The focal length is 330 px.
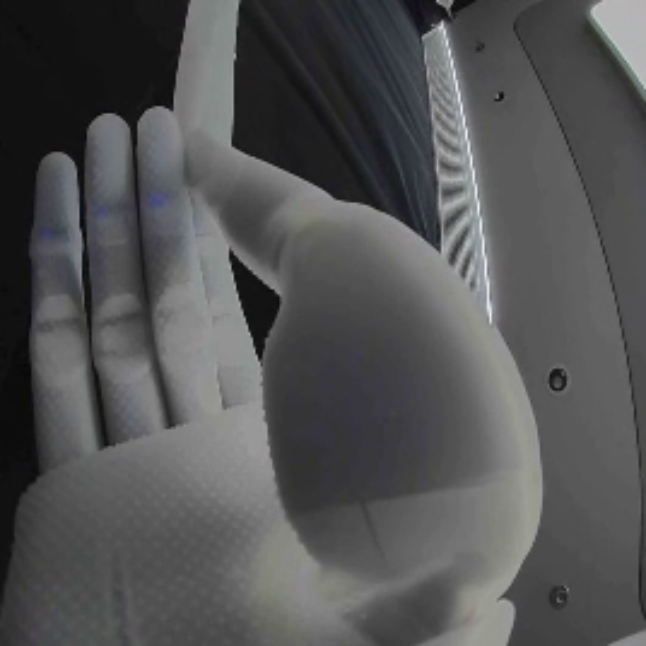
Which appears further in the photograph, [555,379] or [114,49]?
[555,379]

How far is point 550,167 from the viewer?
51.31 inches

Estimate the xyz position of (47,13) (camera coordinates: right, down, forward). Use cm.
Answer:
(-38.6, -33.6, 25.7)

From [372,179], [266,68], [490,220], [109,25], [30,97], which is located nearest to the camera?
[30,97]

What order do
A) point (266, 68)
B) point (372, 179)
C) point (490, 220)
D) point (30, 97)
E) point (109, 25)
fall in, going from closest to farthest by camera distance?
point (30, 97) < point (109, 25) < point (266, 68) < point (372, 179) < point (490, 220)

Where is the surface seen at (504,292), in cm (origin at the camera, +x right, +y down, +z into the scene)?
(80.8, -8.2, 133.2)

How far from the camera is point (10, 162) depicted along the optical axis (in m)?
0.25

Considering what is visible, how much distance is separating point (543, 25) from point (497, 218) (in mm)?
1218

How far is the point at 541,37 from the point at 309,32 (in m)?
1.72

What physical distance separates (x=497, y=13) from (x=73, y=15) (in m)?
2.65

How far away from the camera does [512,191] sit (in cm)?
142.4

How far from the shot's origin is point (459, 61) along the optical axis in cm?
190.8

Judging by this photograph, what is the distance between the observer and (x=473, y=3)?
1950 millimetres

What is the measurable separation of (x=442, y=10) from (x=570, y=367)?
2371 millimetres

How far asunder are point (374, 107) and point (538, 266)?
0.89 meters

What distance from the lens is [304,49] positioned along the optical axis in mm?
795

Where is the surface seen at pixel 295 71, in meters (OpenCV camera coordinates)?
(-0.063, -0.529, 0.744)

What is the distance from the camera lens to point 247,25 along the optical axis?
0.61 metres

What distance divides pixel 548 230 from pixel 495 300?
0.35 meters

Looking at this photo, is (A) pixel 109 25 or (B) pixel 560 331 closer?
(A) pixel 109 25

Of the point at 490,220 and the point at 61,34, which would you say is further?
the point at 490,220

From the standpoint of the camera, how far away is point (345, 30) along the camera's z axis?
103.7 cm

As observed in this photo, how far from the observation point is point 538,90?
1427mm
